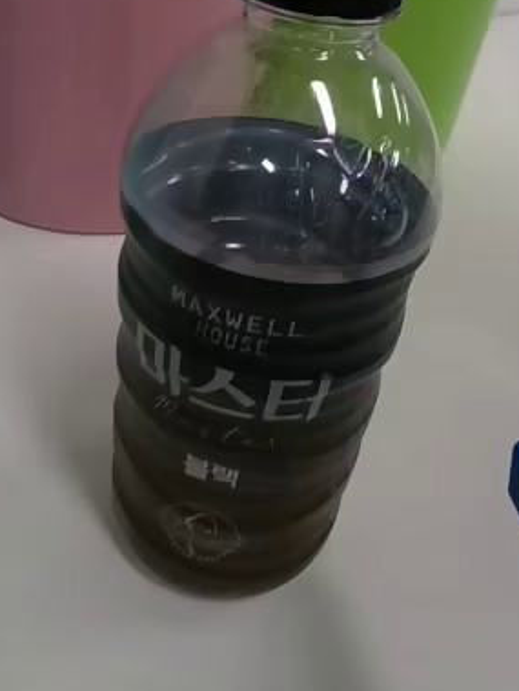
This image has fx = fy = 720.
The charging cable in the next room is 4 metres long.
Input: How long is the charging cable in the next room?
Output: 4 metres
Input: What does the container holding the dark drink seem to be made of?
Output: It seems to be made of clear plastic.
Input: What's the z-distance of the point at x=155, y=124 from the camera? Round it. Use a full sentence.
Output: The distance from the camera to the point at x=155, y=124 is 14 centimeters.
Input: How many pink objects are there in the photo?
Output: There is one pink object, in the background at the upper left.
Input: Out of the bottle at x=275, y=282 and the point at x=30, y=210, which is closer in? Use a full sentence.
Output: Checking the bottle at x=275, y=282 against the point at x=30, y=210, the one with less depth is the bottle at x=275, y=282.
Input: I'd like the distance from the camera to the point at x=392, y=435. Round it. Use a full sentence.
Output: In camera coordinates, the point at x=392, y=435 has a depth of 27 centimeters.
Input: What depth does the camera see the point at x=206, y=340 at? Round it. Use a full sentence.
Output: The depth of the point at x=206, y=340 is 14 centimeters.
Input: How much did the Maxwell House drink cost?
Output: I can't tell what it cost from the photo.
